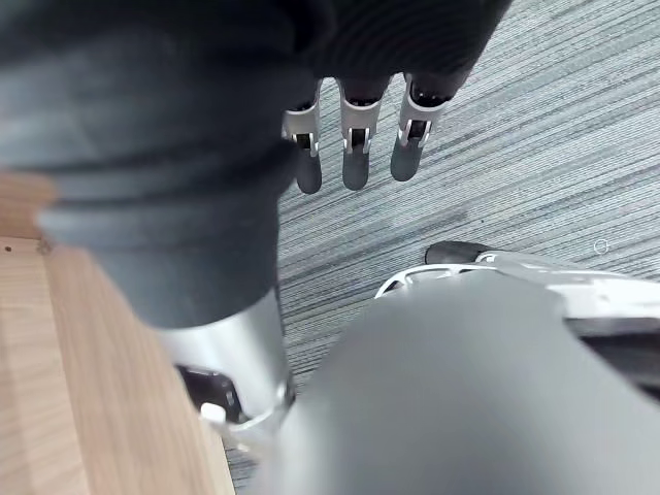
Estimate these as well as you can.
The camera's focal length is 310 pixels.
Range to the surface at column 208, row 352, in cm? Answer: 7.0 cm
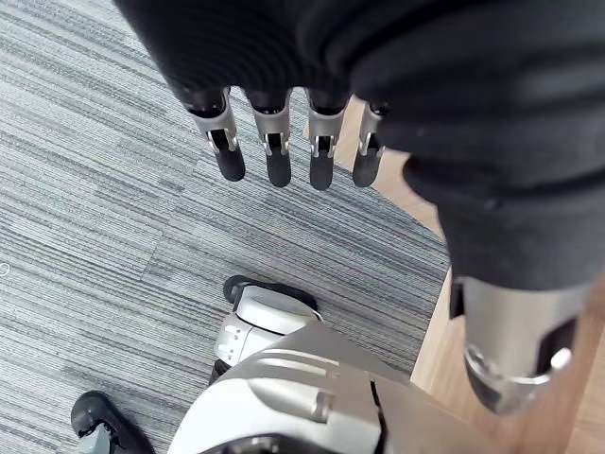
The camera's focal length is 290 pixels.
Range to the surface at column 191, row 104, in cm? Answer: 10.4 cm
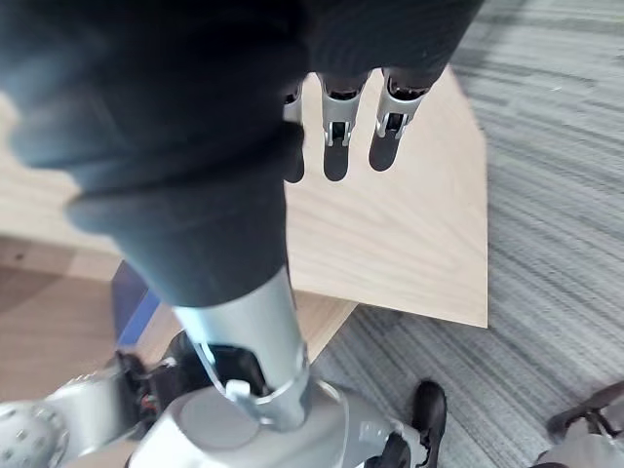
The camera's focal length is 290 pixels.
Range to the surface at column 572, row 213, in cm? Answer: 58.5 cm
